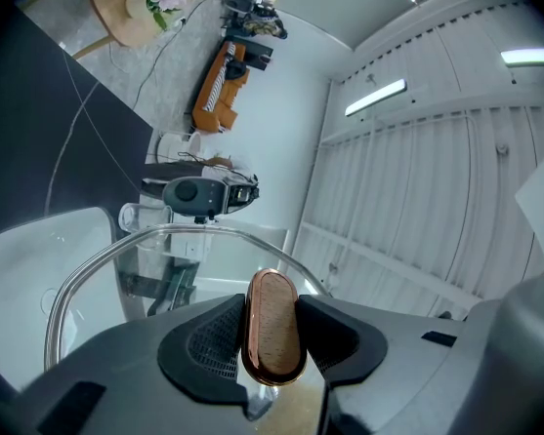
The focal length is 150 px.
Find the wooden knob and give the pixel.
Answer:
(272, 326)

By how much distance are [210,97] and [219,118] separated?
51.8cm

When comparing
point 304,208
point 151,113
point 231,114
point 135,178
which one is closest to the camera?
point 135,178

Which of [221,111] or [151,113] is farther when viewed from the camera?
[221,111]

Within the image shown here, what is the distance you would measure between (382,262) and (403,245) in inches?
13.27

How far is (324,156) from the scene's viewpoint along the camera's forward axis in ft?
10.301

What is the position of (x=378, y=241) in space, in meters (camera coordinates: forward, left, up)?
(1.719, -1.410, -0.309)

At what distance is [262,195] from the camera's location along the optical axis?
3106mm

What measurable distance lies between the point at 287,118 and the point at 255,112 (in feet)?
2.308

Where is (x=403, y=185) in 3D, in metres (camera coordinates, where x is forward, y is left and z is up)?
(1.486, -1.638, 0.408)

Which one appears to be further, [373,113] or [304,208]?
[304,208]

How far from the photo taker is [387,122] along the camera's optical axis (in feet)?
5.394

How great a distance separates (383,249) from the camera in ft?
5.347

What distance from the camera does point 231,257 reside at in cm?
326.8

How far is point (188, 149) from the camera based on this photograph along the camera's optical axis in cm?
151.0

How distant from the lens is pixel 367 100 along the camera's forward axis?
65.51 inches

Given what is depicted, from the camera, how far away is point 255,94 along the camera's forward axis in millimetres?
2578

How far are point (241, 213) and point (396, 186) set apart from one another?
8.828 ft
